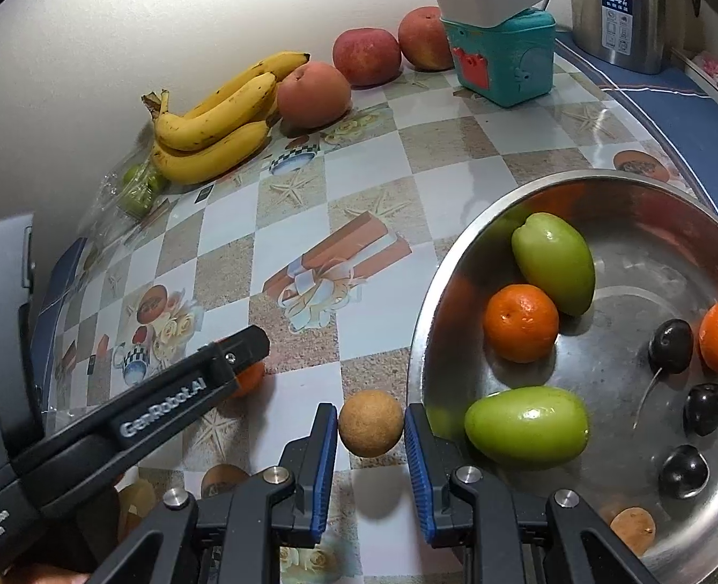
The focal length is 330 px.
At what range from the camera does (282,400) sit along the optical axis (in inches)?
7.37

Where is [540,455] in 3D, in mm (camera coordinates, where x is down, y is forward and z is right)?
(63, 103, 72)

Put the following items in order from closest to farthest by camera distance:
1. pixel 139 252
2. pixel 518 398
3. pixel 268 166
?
1. pixel 518 398
2. pixel 268 166
3. pixel 139 252

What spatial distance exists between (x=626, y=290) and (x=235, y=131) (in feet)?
1.20

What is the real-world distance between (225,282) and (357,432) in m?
0.19

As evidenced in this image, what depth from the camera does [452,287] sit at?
14.9 centimetres

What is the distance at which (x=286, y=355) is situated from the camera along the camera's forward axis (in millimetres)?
200

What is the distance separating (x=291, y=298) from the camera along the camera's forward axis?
0.22m

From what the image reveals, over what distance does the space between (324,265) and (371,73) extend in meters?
0.23

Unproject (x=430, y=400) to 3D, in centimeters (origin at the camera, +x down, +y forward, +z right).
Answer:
(4.5, 13.1, 3.0)

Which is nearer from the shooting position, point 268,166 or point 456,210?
point 456,210

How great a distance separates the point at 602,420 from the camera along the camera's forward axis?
120mm

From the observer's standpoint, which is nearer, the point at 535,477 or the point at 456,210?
the point at 535,477

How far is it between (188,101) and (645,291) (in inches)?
21.27

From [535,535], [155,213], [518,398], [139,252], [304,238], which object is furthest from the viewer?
[155,213]

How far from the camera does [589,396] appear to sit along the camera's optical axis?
0.420ft

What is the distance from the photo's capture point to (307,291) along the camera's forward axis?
8.44 inches

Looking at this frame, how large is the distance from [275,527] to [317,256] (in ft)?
0.60

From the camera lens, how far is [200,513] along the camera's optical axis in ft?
0.19

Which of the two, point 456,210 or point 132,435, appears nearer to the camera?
point 132,435

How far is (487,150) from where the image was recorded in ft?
0.71

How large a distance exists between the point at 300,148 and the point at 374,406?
10.28 inches

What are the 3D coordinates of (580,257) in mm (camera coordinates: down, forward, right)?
(-19, 128, 103)
